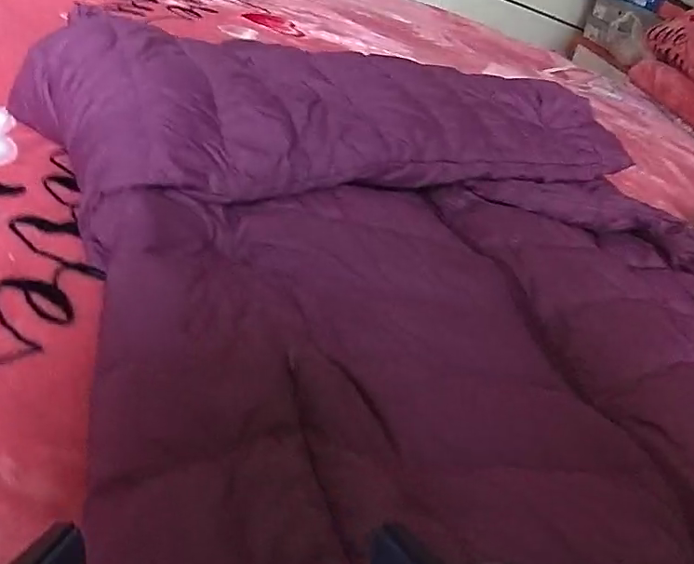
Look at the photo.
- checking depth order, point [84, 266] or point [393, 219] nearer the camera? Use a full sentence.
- Measured from the camera, the closer of point [84, 266] and point [393, 219] is point [84, 266].
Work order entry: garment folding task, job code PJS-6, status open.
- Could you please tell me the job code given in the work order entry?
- The job code is PJS-6.
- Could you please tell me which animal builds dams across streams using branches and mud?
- The beaver
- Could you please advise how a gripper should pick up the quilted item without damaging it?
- Pinch a thick fold or edge gently and lift slowly, so the thin outer fabric doesn't snag or tear.
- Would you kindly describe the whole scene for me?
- A purple quilted garment is spread out on a soft pink and red blanket, with its far part folded over. The blanket is decorated with black script lettering and a few printed shapes. Some other items are partly visible in the background at the upper right.
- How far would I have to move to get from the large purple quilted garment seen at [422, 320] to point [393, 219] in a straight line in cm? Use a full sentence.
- As the crow flies, the large purple quilted garment seen at [422, 320] to point [393, 219] is 9 cm.
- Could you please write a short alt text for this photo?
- A puffy purple garment lies partly folded on a pink and red patterned blanket.
